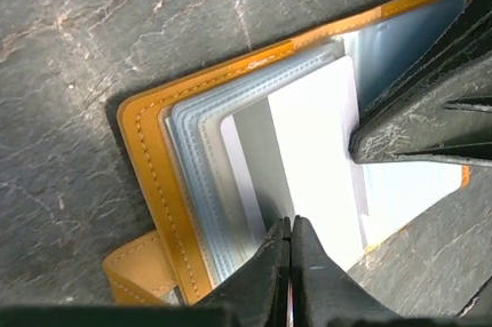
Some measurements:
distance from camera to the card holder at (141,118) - 11.3 centimeters
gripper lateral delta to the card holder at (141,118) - Left: 3.7 centimeters
